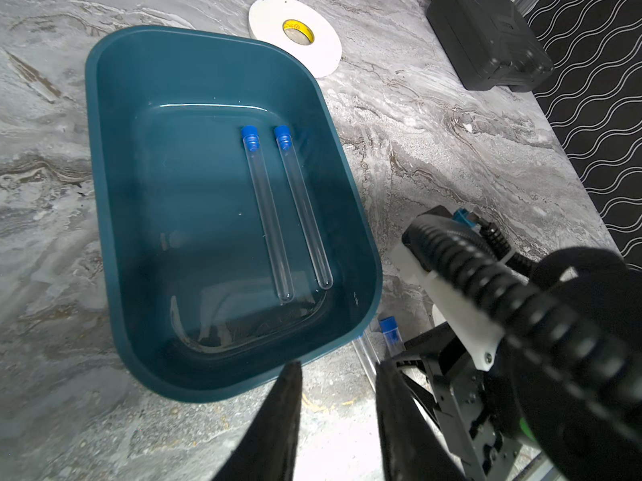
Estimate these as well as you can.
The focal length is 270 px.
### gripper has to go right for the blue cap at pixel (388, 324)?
Yes.

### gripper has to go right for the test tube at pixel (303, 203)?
No.

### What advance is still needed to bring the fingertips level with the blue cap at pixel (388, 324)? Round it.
13 cm more.

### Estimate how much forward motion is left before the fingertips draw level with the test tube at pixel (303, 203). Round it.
Close to 19 cm.

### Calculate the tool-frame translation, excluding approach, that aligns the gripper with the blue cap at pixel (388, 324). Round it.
Move 5 cm right and 11 cm down.

